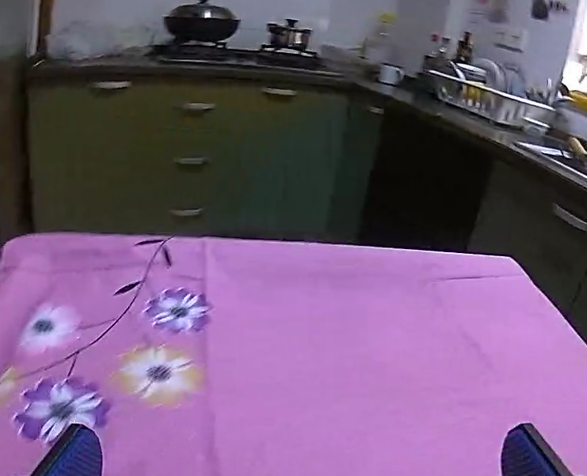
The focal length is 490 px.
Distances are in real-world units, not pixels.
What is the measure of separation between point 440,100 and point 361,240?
24.79 inches

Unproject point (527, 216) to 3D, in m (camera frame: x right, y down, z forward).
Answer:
(0.561, -0.064, 1.083)

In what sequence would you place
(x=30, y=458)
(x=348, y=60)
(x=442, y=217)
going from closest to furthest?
1. (x=30, y=458)
2. (x=442, y=217)
3. (x=348, y=60)

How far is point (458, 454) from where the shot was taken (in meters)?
0.316

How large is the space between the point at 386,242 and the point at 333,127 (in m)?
0.552

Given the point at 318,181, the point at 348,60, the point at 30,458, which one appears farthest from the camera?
the point at 348,60

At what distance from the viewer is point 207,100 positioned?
1.751m

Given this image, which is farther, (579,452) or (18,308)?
(18,308)

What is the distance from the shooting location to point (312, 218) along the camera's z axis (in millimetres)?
2129

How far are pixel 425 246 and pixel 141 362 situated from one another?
125.1cm

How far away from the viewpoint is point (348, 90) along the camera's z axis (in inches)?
74.58

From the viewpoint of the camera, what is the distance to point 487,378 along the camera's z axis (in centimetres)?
40.4

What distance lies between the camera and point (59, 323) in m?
0.389

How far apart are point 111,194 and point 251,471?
1679 mm

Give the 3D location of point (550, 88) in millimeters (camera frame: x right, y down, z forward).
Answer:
(928, -569, 1548)

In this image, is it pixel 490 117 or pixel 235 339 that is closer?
pixel 235 339

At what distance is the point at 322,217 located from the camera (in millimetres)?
2136

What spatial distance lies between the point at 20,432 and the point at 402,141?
1.491 metres

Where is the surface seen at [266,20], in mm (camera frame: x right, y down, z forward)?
(-129, -1044, 2169)

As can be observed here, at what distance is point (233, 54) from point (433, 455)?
6.095 feet

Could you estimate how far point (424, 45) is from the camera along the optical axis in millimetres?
2129

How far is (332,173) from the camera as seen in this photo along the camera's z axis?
80.75 inches
